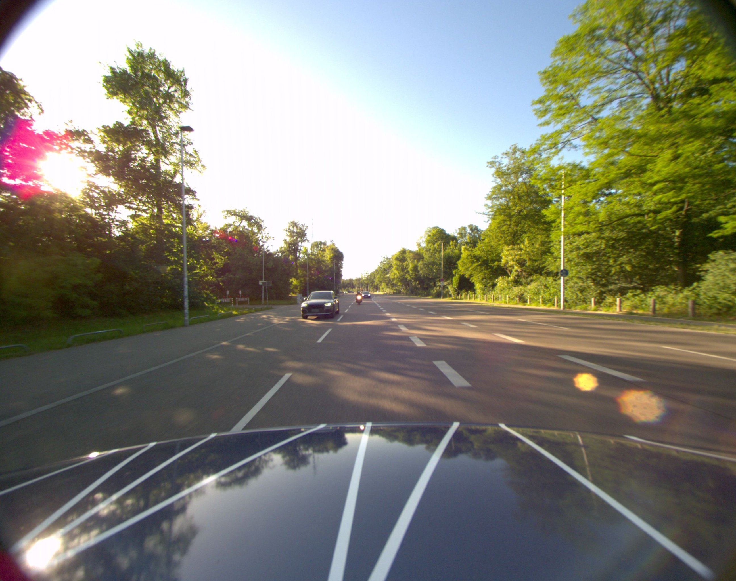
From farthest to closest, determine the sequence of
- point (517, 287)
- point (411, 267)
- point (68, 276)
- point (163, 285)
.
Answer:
point (411, 267) → point (517, 287) → point (163, 285) → point (68, 276)

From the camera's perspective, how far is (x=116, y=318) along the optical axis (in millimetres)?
14752

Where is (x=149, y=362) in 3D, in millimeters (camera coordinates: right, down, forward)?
(-5642, 1767, 6621)

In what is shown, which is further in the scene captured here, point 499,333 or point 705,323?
point 705,323

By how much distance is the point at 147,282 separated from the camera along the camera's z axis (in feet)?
50.8

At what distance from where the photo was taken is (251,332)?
1122 centimetres

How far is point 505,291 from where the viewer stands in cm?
2897

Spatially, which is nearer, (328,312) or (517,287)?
(328,312)

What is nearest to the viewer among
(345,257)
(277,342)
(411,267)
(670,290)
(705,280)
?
(277,342)

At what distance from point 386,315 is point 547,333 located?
8879mm

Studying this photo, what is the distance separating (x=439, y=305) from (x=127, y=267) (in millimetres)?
22394

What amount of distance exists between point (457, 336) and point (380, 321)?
543cm

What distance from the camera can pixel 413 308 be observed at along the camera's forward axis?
20634mm

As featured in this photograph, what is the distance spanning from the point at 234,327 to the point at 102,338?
15.5ft

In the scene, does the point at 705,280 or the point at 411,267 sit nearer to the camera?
the point at 705,280

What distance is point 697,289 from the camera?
12723 mm

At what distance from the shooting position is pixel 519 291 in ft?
83.3

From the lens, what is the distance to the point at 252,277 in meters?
35.7

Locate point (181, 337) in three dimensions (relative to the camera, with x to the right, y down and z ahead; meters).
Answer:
(-7.65, 1.80, 10.54)

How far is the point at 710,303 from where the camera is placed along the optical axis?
11.7 meters

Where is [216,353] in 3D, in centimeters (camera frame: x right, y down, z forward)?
(-446, 175, 755)

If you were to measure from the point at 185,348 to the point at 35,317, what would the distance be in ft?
31.9

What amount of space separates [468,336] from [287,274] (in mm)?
40981
